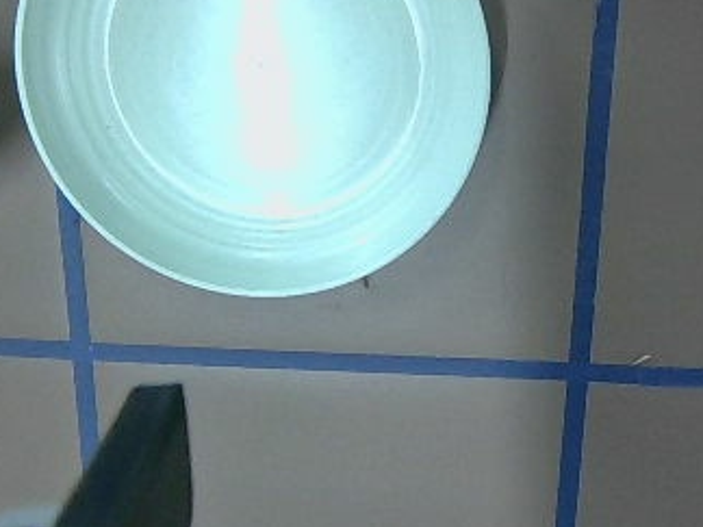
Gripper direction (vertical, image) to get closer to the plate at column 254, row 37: up.
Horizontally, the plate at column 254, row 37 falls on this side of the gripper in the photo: left
